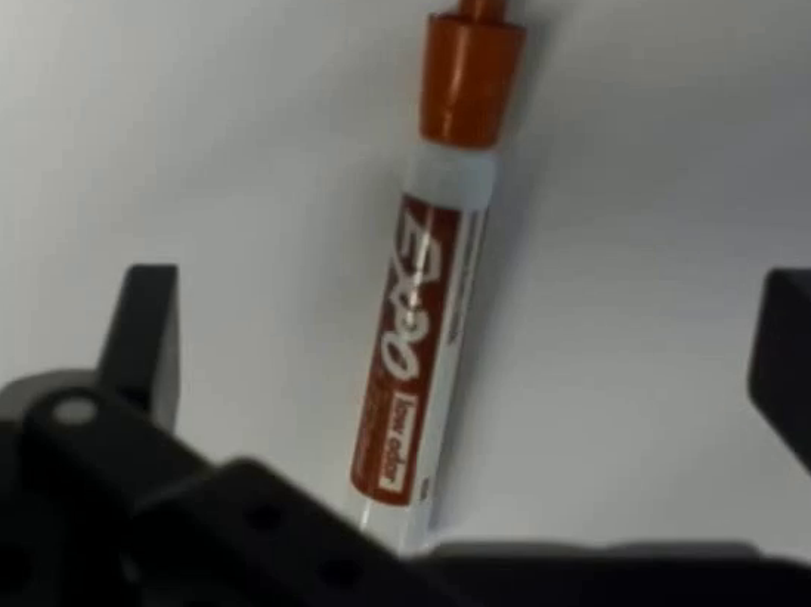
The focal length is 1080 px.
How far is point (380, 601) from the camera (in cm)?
8.1
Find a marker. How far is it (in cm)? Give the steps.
Pixel: (470, 56)
Endpoints: (389, 262), (473, 277)
Size in pixels = √((473 - 389)² + (277 - 262)²) = 85 px
Physical size ≈ 1.7 cm
Depth = focal length · physical size / size in pixels = 1080 · 1.7 / 85 = 21.6 cm
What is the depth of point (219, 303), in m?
0.23
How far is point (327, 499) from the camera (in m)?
0.24
